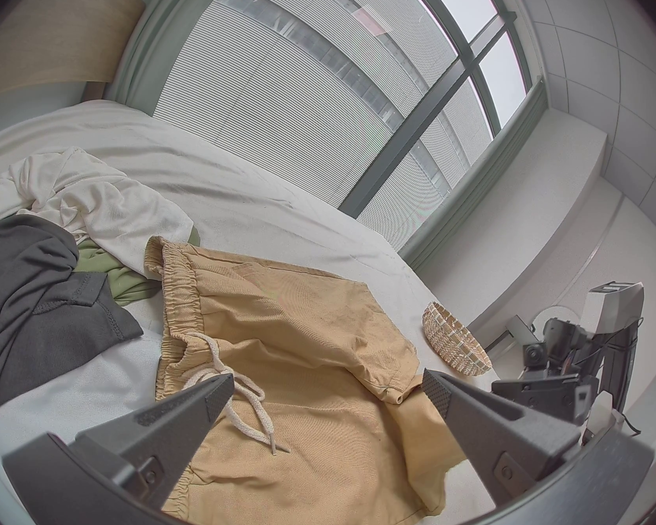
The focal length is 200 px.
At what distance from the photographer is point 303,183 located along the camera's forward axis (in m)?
1.27

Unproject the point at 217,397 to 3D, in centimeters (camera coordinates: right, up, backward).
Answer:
(-4.6, -5.6, -6.8)

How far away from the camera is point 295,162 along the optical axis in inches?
45.77

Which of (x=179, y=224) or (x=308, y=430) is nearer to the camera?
(x=308, y=430)

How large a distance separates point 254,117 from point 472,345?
4.677 ft

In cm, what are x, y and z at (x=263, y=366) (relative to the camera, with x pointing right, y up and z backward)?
(-6.3, -10.0, -17.8)

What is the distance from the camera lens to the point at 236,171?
2.190 feet

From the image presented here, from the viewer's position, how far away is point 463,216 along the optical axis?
1.73 meters

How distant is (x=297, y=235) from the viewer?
1.713 ft

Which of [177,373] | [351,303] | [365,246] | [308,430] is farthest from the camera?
[365,246]

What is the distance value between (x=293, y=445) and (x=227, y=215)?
39.9cm

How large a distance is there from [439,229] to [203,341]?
2.01 meters

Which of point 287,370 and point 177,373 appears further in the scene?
point 287,370

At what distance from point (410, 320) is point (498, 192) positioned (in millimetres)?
1966

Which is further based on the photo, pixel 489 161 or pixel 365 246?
pixel 489 161

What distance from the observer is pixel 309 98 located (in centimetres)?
95.9

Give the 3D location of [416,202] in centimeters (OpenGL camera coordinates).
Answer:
(73.4, 49.7, -158.1)

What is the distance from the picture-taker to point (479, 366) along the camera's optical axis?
16.48 inches

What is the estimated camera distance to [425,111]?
110.6 centimetres

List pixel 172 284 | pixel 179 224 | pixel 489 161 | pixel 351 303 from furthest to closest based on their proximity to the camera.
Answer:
pixel 489 161
pixel 351 303
pixel 179 224
pixel 172 284

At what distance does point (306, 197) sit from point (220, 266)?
821mm

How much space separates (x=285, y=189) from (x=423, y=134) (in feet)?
3.52

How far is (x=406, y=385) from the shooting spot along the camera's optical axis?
253 mm
